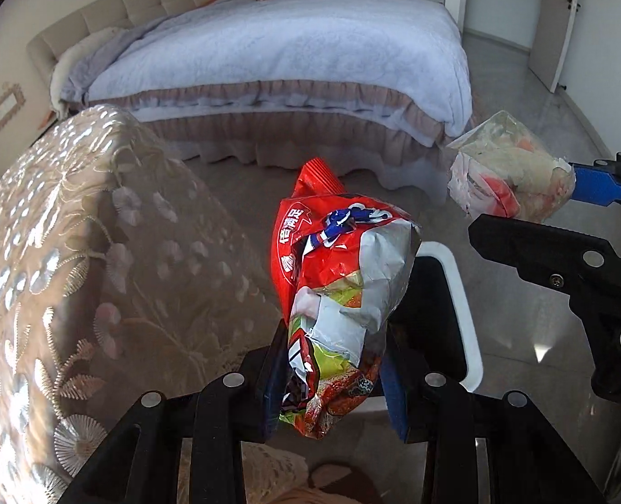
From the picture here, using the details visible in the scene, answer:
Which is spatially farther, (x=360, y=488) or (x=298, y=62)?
(x=298, y=62)

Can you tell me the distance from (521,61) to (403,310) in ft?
11.147

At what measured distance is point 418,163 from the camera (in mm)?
671

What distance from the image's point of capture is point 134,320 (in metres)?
0.101

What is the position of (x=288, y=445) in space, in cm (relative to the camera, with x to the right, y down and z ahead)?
(-5.2, 38.8, 46.5)

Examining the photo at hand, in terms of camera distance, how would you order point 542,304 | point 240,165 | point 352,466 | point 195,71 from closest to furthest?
point 352,466, point 542,304, point 195,71, point 240,165

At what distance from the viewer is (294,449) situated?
45.8 centimetres

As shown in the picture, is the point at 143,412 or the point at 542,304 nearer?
the point at 143,412

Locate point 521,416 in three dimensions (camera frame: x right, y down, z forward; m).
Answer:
(0.055, 0.043, 0.048)

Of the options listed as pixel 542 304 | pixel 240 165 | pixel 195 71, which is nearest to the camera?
pixel 542 304

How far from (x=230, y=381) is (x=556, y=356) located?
0.783 m

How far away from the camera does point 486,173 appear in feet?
0.244

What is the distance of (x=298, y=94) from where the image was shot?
60.0 cm

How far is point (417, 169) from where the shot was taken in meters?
0.690

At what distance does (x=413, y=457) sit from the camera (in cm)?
41.8

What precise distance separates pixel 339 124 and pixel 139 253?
66.3 centimetres

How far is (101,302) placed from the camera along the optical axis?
8.6cm

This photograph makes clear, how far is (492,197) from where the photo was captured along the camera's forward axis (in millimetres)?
75

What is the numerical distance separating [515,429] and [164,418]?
0.094 meters

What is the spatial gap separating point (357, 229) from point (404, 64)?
0.561 meters

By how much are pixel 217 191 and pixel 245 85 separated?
38.6 cm

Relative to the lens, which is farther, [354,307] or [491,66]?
[491,66]

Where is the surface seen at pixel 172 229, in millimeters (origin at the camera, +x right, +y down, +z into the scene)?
(-87, -14, 160)
